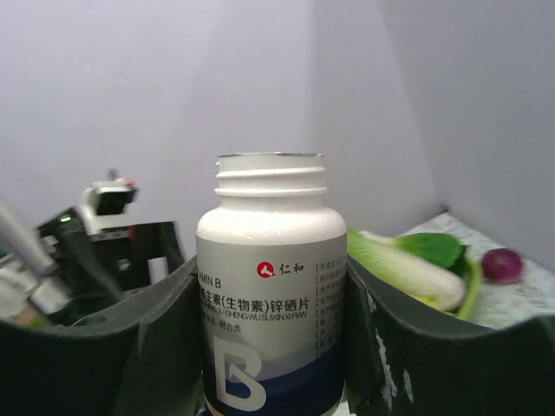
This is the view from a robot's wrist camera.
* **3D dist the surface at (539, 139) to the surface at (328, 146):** 45.7 cm
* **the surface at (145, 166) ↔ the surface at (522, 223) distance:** 83.0 cm
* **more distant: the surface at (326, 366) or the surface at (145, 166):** the surface at (145, 166)
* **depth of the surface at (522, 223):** 67.6 cm
